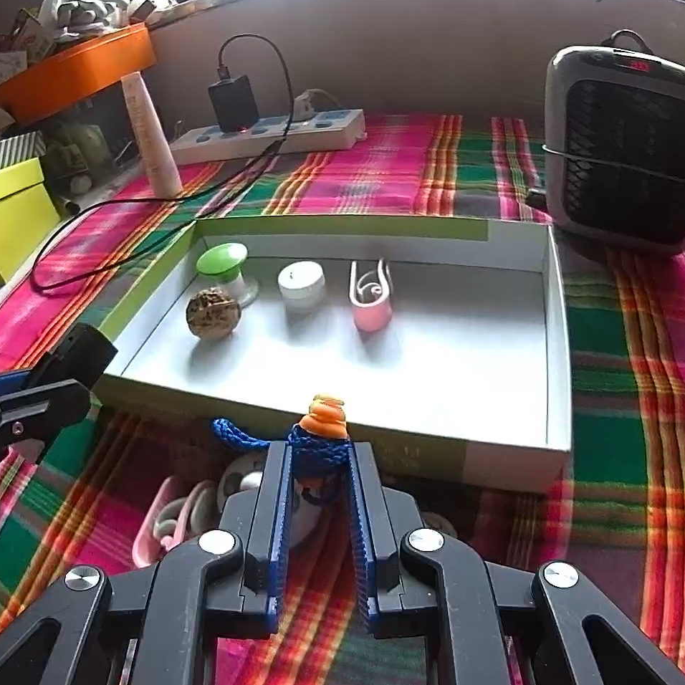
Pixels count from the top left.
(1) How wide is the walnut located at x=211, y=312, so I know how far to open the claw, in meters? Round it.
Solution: approximately 0.03 m
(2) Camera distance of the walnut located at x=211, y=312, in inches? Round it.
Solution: approximately 10 in
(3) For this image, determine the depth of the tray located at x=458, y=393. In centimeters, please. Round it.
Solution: approximately 20 cm
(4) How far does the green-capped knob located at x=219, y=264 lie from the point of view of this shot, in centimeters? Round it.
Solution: approximately 26 cm
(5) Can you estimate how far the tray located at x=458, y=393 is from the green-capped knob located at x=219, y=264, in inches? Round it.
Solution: approximately 6 in
